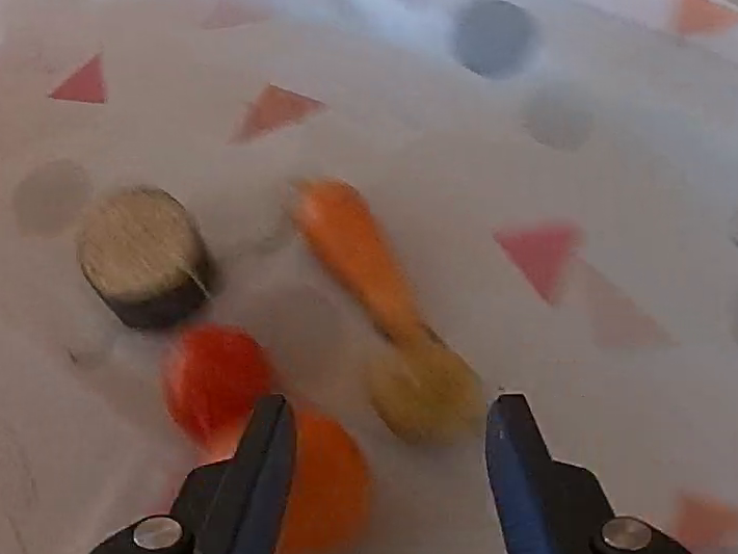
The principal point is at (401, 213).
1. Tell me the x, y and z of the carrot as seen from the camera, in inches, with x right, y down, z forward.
[-0.4, 0.2, 7.0]
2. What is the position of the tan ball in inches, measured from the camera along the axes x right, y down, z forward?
[0.3, 1.5, 6.0]
